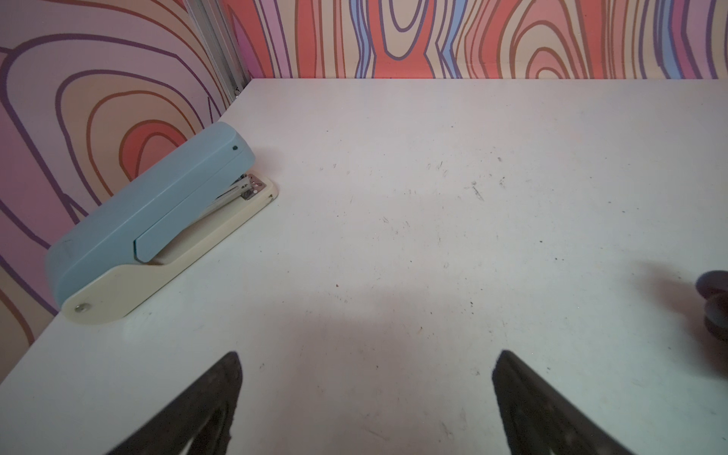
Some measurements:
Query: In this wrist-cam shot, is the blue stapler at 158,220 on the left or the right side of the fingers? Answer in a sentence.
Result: With respect to the fingers, the blue stapler at 158,220 is located on the left.
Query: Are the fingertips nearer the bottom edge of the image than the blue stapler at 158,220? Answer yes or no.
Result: Yes.
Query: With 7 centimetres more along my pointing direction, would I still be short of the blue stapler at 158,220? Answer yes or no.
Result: Yes.
